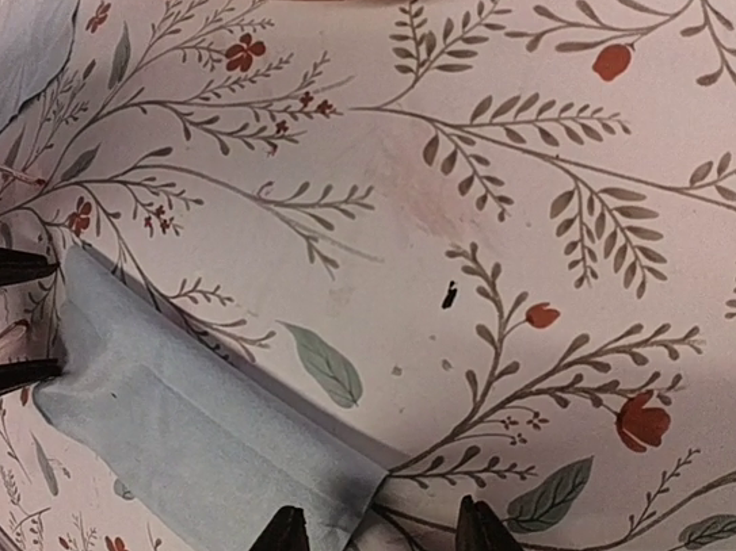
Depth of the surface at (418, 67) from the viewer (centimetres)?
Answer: 10.5
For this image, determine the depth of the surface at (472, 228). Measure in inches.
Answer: 3.9
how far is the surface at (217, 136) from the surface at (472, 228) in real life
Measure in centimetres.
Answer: 7.9
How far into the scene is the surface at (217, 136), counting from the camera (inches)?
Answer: 5.0
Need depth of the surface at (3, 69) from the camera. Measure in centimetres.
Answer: 20.4
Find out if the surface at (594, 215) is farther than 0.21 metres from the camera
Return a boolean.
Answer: False
